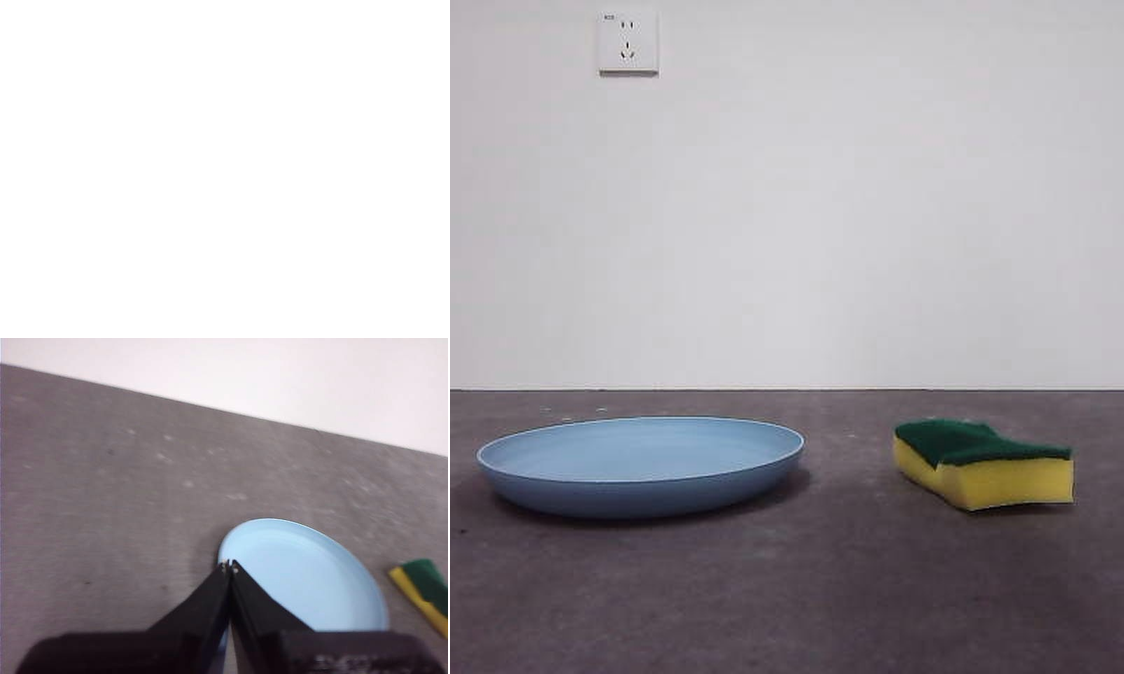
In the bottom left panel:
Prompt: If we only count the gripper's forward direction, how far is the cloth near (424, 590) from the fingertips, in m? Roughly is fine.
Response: 0.24 metres.

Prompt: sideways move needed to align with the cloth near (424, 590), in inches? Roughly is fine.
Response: 10 inches right.

